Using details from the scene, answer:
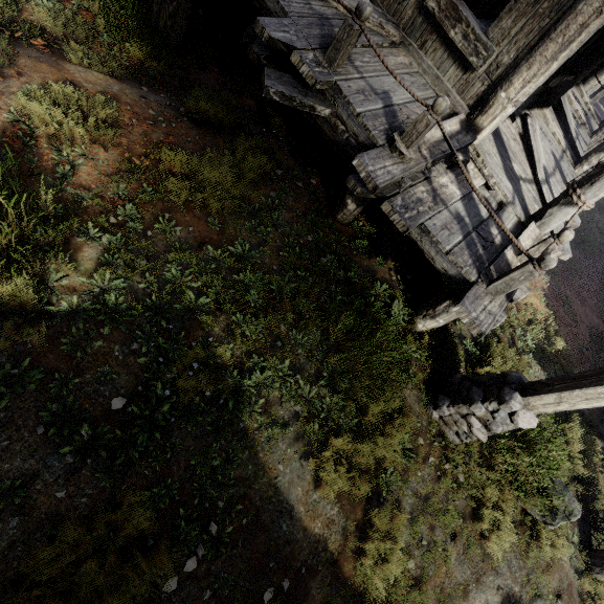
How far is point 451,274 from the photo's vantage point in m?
4.60

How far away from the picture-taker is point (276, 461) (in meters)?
3.60

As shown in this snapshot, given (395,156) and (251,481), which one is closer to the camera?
(251,481)

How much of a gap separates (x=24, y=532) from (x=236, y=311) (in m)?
2.56

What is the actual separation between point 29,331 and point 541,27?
715 centimetres

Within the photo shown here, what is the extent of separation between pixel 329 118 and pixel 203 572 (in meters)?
5.46

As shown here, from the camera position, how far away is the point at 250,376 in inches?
148

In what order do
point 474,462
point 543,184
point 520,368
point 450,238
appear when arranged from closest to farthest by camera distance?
point 450,238 < point 474,462 < point 520,368 < point 543,184

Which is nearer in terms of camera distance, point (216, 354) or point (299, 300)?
point (216, 354)

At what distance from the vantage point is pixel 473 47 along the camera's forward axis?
5.20 meters

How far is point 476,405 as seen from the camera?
4438 mm

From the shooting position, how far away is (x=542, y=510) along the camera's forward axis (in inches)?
204

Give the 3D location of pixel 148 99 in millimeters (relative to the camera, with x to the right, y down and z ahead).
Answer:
(-2279, -2982, 4983)

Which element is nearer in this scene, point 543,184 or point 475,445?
point 475,445

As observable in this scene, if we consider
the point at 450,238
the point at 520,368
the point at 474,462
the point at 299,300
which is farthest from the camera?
the point at 520,368

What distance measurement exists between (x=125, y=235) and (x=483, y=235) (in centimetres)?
489

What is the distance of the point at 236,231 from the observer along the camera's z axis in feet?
14.6

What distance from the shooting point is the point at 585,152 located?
369 inches

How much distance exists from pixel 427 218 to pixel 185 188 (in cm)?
321

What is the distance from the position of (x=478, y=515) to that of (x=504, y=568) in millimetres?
991

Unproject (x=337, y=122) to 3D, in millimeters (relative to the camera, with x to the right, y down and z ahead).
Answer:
(488, -2478, 4694)

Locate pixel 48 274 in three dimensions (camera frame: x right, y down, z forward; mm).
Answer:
(-2361, -251, 3101)

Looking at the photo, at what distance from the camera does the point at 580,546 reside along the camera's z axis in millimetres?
6037
